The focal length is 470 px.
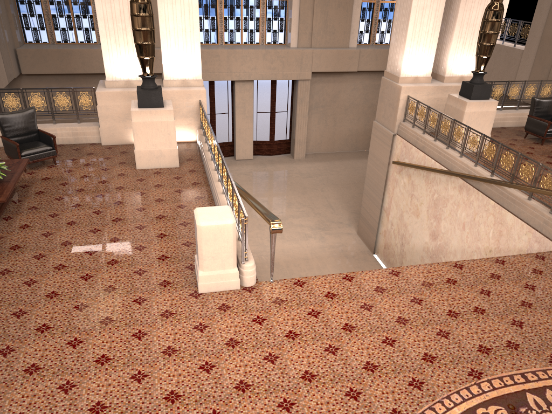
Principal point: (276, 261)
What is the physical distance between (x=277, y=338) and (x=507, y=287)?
2.73 meters

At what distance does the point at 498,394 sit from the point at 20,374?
3.99 m

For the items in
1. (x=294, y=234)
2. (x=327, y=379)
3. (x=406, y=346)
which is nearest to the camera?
(x=327, y=379)

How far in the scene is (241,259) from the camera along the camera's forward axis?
16.5ft

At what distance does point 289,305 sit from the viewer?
487 centimetres

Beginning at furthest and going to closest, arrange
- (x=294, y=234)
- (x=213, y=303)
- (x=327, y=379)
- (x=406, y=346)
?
(x=294, y=234) > (x=213, y=303) > (x=406, y=346) > (x=327, y=379)

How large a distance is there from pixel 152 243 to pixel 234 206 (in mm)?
1145

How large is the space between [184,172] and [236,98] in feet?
28.8

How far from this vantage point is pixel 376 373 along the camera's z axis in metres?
4.10

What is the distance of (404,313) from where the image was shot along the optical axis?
15.9ft

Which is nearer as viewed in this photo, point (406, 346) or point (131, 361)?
point (131, 361)

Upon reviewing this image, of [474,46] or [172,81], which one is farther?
[474,46]

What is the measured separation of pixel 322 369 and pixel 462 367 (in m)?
1.25

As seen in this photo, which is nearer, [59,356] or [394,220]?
[59,356]

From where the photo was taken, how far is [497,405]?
3856mm

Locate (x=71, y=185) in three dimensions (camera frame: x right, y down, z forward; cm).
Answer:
(-311, -116, 725)

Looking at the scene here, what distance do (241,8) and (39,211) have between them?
11.5m

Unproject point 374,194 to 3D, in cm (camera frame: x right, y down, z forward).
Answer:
(234, -159, 1121)

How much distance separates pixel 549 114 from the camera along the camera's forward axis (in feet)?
32.5

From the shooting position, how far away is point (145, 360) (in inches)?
163

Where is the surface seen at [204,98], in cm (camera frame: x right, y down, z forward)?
(-133, -303, 885)

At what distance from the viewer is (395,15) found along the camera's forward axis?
32.0 ft

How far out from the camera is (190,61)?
28.6ft
